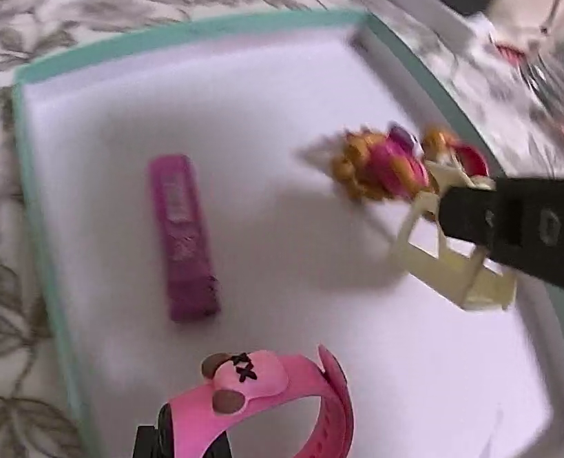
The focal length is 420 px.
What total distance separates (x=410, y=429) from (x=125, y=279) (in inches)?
5.54

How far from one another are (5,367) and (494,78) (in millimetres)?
406

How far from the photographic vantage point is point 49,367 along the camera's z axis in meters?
0.148

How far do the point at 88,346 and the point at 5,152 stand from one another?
0.417 feet

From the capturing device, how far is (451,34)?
329mm

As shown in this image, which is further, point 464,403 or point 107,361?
point 464,403

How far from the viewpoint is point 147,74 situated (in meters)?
0.236

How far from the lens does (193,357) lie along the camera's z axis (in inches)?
6.32

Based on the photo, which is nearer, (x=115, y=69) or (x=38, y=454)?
(x=38, y=454)

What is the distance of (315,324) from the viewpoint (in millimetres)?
178

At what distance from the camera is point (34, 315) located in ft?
0.518

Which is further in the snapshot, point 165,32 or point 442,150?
point 165,32

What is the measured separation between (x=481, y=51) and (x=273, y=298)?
32.6cm

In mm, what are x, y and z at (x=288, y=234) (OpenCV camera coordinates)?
(3, 2, 197)

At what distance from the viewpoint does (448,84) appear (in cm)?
29.6

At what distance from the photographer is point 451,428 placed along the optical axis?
16.8 centimetres

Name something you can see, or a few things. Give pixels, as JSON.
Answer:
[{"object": "tray", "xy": [40, 180]}, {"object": "glossy pink rubbery watch band", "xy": [267, 421]}]

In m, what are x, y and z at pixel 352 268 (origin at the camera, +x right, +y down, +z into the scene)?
(0.033, 0.017, 0.195)
